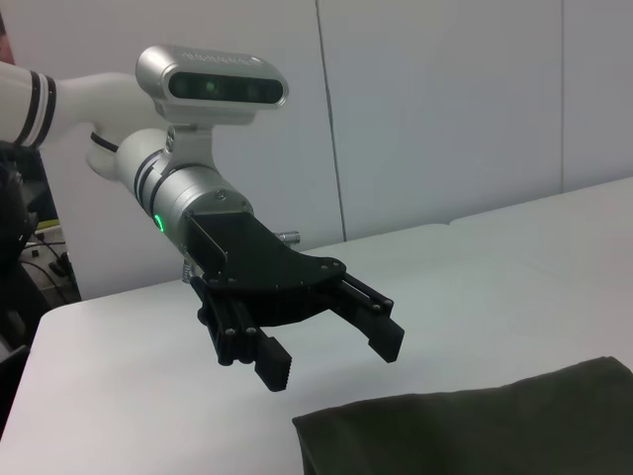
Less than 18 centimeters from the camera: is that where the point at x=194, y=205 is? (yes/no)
No.

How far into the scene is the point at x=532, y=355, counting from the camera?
54.5 centimeters.

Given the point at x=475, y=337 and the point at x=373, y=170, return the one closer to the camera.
The point at x=475, y=337.

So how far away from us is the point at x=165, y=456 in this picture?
48.6 centimeters.

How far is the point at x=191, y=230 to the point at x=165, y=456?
20.4 centimeters.

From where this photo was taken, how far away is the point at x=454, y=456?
43.3 centimeters.

